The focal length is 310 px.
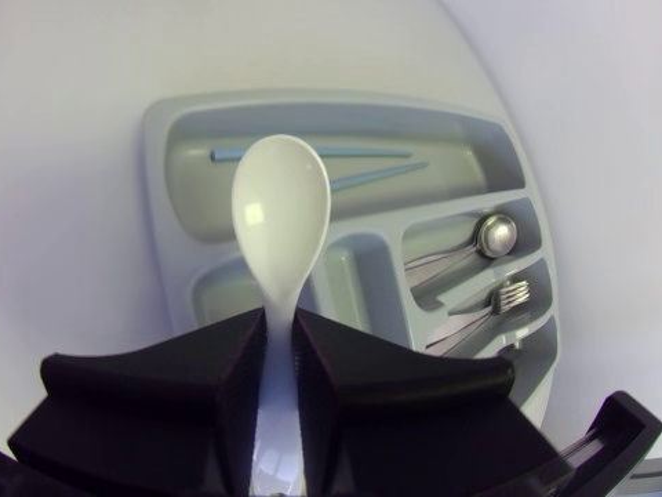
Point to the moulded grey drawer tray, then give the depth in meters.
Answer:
(168,153), 0.142 meters

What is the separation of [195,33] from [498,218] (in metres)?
0.332

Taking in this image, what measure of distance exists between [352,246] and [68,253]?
0.526 feet

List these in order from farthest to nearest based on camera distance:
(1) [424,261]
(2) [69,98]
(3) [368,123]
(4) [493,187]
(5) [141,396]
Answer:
(4) [493,187] > (1) [424,261] > (3) [368,123] > (2) [69,98] > (5) [141,396]

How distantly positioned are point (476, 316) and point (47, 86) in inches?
15.53

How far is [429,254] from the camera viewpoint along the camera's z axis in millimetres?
256

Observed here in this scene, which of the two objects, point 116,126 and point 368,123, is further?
point 368,123

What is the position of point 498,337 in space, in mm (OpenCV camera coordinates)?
(160, 84, 258)

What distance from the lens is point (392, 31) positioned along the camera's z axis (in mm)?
329

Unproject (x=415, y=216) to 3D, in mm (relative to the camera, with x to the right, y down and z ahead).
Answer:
(53, -19, 188)

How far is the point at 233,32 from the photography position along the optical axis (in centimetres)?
20.3

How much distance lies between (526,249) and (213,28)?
0.363 m

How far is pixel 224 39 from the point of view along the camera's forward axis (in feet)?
0.645

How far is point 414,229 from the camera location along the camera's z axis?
7.55 inches

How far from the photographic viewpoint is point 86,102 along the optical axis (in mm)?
135

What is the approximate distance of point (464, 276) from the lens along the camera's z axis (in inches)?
10.33

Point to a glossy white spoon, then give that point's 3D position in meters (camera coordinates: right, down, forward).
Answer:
[283, 207], at (-0.015, -0.013, 0.101)

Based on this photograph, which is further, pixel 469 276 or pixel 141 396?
pixel 469 276

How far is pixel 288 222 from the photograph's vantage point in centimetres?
10.1
